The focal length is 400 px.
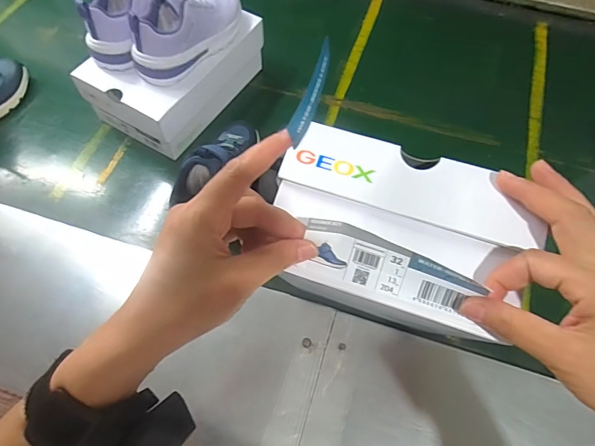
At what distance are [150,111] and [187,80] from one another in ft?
0.25

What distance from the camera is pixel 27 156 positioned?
25.59 inches

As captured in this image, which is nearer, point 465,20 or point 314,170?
point 314,170

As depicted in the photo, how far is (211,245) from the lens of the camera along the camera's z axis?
236 mm

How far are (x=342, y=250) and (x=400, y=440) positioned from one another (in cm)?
29.1

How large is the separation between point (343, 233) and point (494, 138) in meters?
0.55

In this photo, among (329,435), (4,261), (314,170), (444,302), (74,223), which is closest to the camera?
(444,302)

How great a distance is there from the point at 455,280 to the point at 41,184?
620 millimetres

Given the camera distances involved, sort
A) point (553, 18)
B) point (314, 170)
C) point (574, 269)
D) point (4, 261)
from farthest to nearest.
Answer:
point (553, 18), point (4, 261), point (314, 170), point (574, 269)

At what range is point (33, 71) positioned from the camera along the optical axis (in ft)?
2.33

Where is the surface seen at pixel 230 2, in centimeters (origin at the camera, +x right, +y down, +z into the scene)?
(-10.4, -34.3, 61.9)

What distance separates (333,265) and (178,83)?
1.424ft

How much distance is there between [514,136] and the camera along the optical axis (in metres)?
0.71

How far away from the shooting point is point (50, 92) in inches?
28.28

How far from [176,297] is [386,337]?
1.114 feet

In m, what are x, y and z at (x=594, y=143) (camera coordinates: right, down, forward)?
(0.521, -0.140, 0.700)

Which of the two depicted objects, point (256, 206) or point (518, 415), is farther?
point (518, 415)

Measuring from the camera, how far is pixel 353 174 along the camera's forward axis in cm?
28.8

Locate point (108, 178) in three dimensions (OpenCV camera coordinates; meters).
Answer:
(-0.300, -0.070, 0.633)

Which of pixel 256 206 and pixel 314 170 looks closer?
pixel 256 206

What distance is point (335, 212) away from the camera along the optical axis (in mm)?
290

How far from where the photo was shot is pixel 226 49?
0.62 m

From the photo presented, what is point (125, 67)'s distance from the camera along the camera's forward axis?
0.59m
